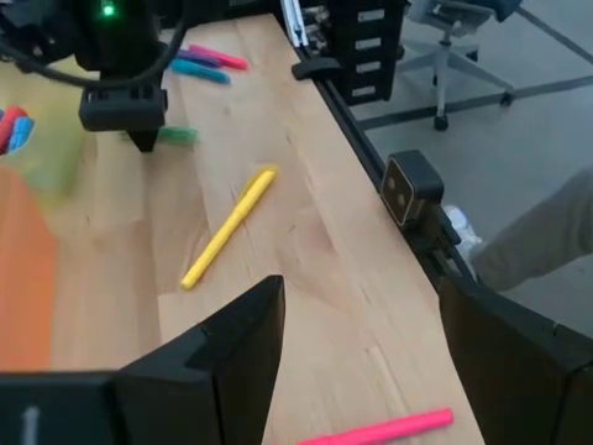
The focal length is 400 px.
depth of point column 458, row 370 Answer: It's roughly 92 mm from the lens.
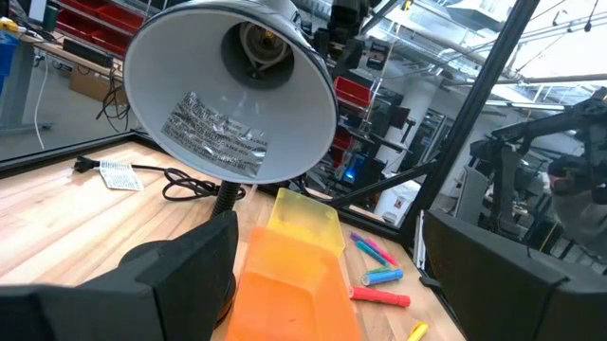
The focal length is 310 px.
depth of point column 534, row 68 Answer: It's roughly 3839 mm from the lens.
